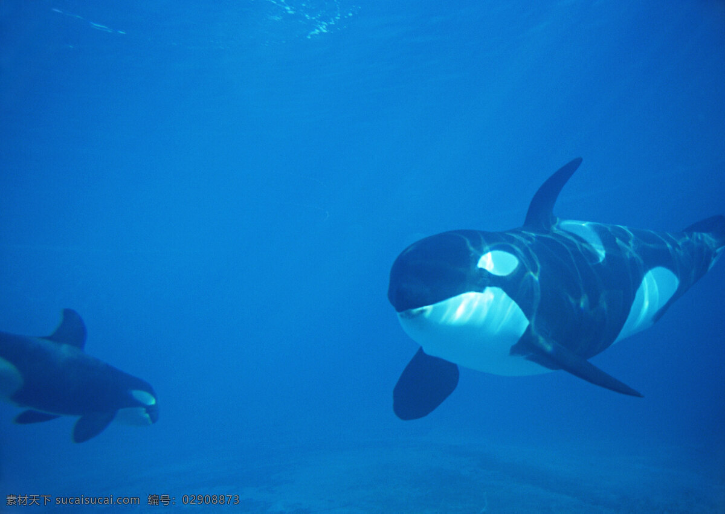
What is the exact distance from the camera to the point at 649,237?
462cm

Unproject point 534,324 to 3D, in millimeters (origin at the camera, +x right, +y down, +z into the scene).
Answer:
(1327, 516, 2889)

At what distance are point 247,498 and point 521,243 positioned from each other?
30.6 ft

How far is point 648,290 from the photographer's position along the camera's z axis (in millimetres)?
4172

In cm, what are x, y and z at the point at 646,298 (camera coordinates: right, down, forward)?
(312, 45, 413)

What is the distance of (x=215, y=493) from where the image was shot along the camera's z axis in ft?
32.3

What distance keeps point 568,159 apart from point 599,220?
18.1 metres

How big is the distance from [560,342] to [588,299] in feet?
1.90

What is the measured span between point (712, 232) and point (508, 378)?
27.6m

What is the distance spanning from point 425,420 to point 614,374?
14.0 metres

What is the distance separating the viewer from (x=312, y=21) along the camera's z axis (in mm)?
12492

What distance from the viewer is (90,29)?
11.8m

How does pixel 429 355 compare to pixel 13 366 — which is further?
pixel 13 366

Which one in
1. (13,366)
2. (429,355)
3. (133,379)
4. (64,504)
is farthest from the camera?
(64,504)

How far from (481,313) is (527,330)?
44cm

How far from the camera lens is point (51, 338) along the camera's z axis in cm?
617

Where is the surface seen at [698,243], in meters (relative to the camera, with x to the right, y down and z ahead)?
(4.52, -0.18, 5.04)

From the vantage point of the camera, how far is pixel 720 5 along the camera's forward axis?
11.5m

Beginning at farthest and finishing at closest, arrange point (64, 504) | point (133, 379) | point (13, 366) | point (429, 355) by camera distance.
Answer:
point (64, 504) → point (133, 379) → point (13, 366) → point (429, 355)

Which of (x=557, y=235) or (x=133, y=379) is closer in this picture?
(x=557, y=235)

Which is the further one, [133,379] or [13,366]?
[133,379]

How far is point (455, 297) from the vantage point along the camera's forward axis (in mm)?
2555

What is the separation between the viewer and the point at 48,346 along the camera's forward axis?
237 inches
